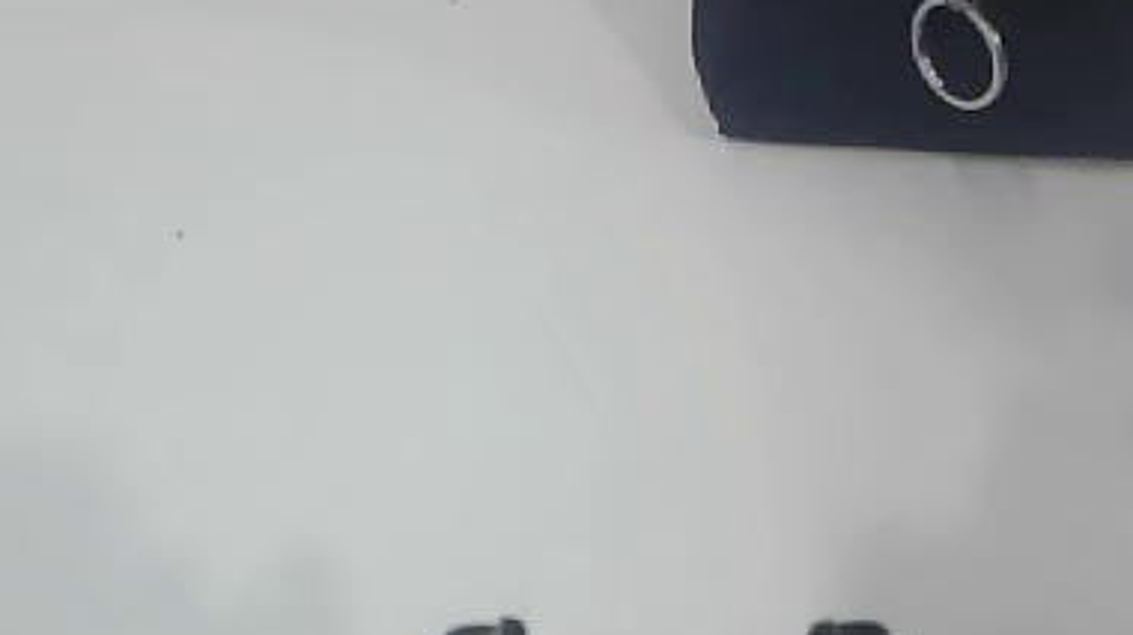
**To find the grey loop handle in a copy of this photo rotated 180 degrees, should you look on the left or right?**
left

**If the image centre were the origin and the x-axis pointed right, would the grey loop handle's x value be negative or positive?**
positive

